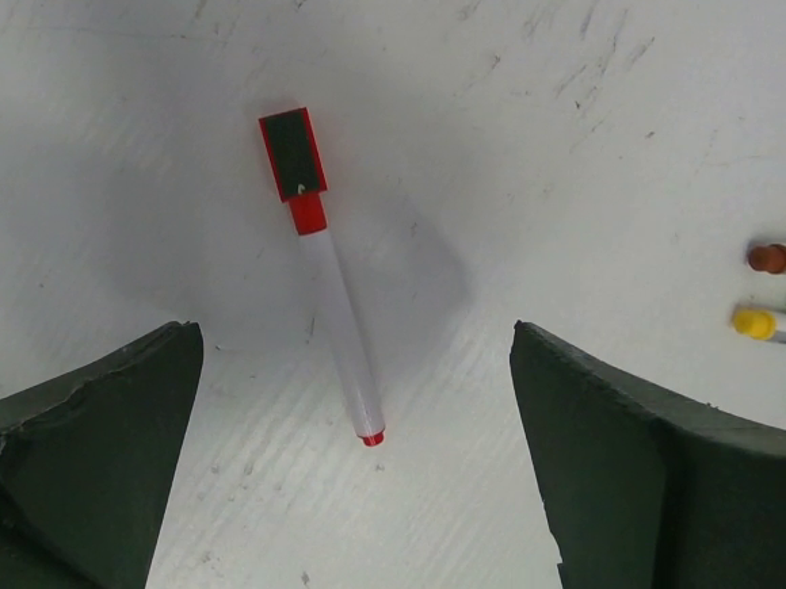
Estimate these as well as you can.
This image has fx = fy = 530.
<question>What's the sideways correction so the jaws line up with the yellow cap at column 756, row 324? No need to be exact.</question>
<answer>14 cm to the right</answer>
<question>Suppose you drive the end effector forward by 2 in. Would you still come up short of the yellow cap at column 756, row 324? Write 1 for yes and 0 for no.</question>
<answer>0</answer>
